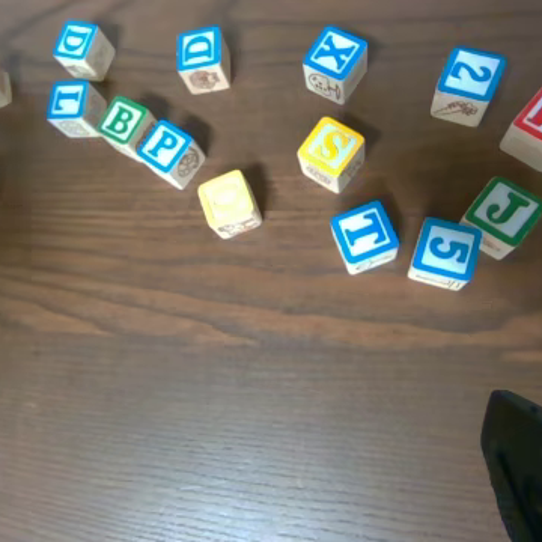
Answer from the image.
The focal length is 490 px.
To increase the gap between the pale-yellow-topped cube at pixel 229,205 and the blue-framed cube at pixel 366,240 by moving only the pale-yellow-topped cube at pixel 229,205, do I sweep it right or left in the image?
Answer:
left
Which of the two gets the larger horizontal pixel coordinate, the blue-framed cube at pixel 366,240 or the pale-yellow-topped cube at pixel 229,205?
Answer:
the blue-framed cube
